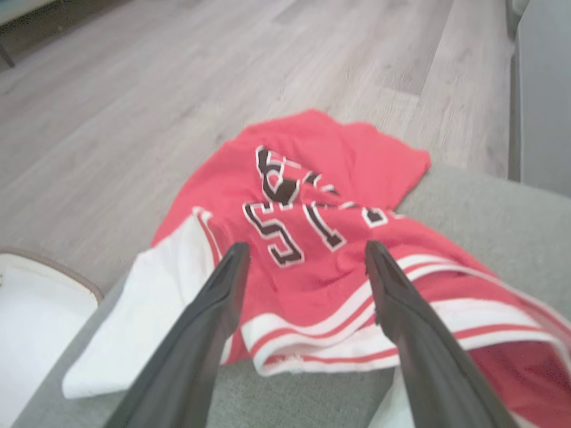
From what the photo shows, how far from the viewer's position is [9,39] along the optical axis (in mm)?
1366

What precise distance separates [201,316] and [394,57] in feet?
4.271

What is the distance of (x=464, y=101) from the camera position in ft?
3.063

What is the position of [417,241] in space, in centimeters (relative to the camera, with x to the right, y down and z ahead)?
(7.4, 1.6, 15.8)

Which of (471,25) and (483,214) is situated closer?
(483,214)

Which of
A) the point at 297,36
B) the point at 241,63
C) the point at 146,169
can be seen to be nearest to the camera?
the point at 146,169

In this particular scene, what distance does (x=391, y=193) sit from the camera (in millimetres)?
240

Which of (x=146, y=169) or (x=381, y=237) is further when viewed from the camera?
(x=146, y=169)

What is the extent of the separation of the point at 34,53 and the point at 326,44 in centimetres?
122.8

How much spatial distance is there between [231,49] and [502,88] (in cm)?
102.9

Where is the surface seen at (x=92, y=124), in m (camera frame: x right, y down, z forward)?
(-0.606, -0.282, 0.951)

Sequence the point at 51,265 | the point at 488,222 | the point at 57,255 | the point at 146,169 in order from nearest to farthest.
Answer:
1. the point at 488,222
2. the point at 51,265
3. the point at 57,255
4. the point at 146,169

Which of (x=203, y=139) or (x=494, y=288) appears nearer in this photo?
(x=494, y=288)

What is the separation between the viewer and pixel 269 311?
0.120 meters

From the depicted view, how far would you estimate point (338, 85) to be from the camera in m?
1.016

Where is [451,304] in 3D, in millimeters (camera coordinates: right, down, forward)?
(74, 41, 122)

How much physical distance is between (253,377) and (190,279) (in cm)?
6.8

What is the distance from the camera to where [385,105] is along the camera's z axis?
93.6cm

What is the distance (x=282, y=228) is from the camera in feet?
0.651

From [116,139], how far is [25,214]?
310mm

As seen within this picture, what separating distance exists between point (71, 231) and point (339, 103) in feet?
2.729

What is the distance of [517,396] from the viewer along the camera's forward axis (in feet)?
0.412

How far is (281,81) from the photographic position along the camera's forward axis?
3.420 ft
